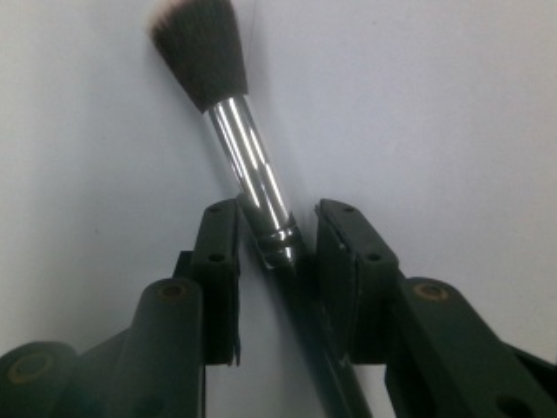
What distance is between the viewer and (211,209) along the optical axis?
0.09 meters

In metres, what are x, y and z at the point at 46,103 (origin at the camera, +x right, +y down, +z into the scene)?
(-0.070, -0.032, 0.107)

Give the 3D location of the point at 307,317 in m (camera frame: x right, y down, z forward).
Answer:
(0.007, 0.026, 0.090)

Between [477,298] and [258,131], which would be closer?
[258,131]

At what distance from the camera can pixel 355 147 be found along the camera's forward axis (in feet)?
0.37

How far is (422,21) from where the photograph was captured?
113 mm

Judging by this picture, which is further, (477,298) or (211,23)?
(477,298)

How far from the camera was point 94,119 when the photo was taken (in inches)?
4.25

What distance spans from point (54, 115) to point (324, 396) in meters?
0.11

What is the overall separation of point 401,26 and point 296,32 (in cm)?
3.0

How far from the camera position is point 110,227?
108 millimetres

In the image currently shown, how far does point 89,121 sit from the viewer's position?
0.11 metres

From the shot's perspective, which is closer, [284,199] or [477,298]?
[284,199]

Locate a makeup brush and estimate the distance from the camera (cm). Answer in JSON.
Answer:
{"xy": [246, 152], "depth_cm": 8.7}

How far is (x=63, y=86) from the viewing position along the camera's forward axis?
108 millimetres

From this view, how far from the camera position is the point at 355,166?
11.2 cm

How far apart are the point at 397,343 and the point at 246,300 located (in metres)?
0.04

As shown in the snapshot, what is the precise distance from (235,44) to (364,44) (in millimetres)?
42
